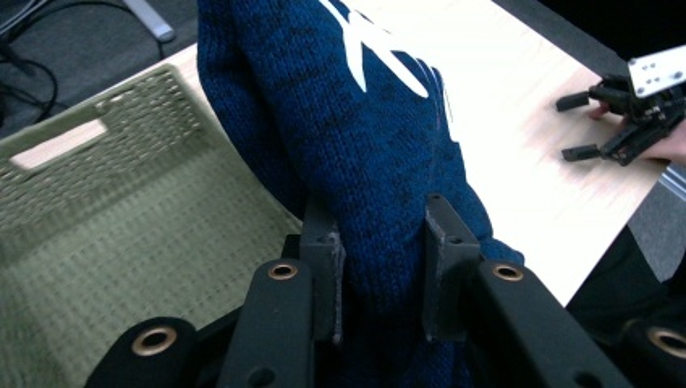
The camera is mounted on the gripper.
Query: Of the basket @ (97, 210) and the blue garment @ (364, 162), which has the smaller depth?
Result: The blue garment
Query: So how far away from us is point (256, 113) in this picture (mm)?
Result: 107 mm
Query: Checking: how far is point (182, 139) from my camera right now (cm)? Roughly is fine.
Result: 44 cm
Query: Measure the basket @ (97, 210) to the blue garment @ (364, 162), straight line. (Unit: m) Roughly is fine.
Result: 0.43 m
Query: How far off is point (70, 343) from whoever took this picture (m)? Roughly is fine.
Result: 0.34 m
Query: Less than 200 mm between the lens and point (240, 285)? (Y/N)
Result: N
